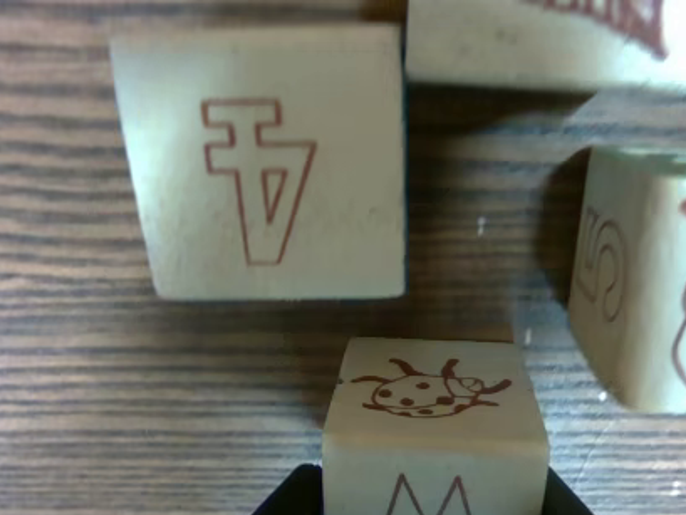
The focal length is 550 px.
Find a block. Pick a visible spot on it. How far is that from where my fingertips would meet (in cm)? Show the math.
Where the fingertips would meet: pixel (406, 496), depth ≈ 9.5 cm
Block: pixel (262, 106), depth ≈ 5.7 cm
Ahead = object depth - fingertip depth = 5.7 - 9.5 = -3.8 cm
Right of the fingertips ≈ -1.5 cm
Down from the fingertips ≈ -5.4 cm
Straight-line distance = sqrt(ahead^2 + right^2 + down^2) = sqrt((-3.8)^2 + (-1.5)^2 + (-5.4)^2) = 6.8 cm
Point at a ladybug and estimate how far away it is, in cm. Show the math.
Pixel: (418, 395)
Edge pixels: (376, 388), (505, 388)
Size in the image = 505 - 376 = 129 px
True size ≈ 2.0 cm
Depth = focal length * true size / size in the image = 550 * 2.0 / 129 = 8.5 cm
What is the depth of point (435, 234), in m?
0.093
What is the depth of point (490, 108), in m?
0.085
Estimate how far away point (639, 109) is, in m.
0.084
